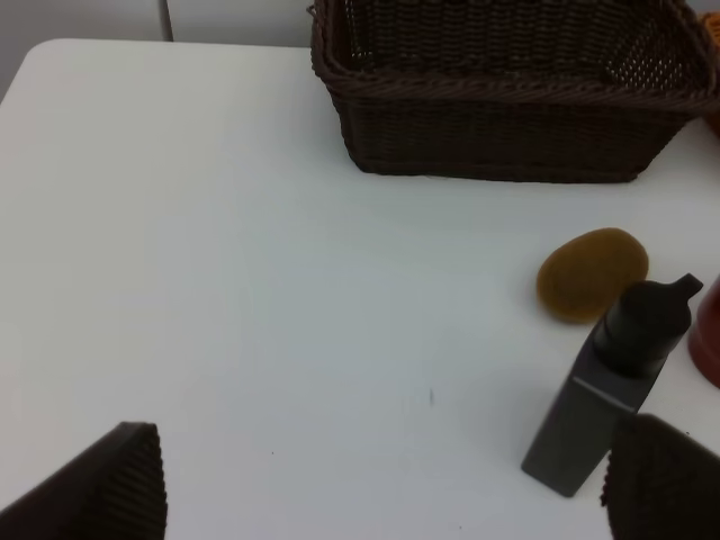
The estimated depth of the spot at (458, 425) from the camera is 0.454 metres.
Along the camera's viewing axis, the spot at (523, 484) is 0.429 metres out.
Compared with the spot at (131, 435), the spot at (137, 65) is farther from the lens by 0.597 metres.
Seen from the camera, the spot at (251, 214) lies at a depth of 0.576 metres.
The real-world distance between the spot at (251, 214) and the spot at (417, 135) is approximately 0.154 metres.
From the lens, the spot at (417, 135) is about 0.561 metres away.
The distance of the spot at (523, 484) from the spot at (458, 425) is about 0.054 metres.
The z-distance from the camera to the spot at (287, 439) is 0.441 metres.
